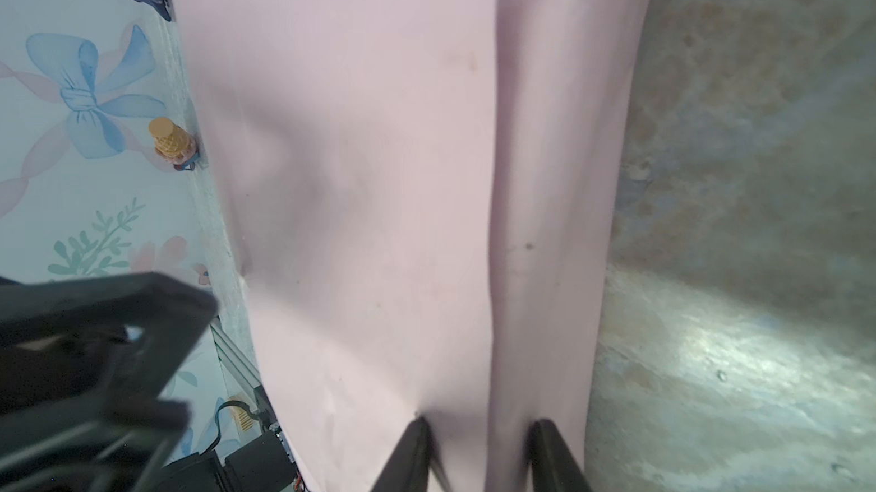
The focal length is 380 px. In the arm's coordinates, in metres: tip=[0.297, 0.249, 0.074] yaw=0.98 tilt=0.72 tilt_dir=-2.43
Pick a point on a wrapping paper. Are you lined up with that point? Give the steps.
Wrapping paper: at (410, 97)
Spot straight below the gripper: (488, 440)
Gap right in the picture ≈ -0.002 m
Gap up in the picture ≈ 0.077 m
Picture right, in the arm's axes = (cos(yaw), sin(yaw)) = (cos(0.98), sin(0.98)) = (0.557, 0.830)
Picture up, in the arm's axes = (-sin(yaw), cos(yaw)) = (-0.830, 0.557)
Move = gap right · picture right + gap up · picture up = -0.002 · (0.557, 0.830) + 0.077 · (-0.830, 0.557) = (-0.065, 0.041) m
New position = tip + move = (0.297, 0.249) + (-0.065, 0.041) = (0.232, 0.290) m
Distance to move = √((-0.065)² + 0.041²) = 0.077 m
Lined up (within 0.02 m)? 0.077 ≥ 0.02, so no
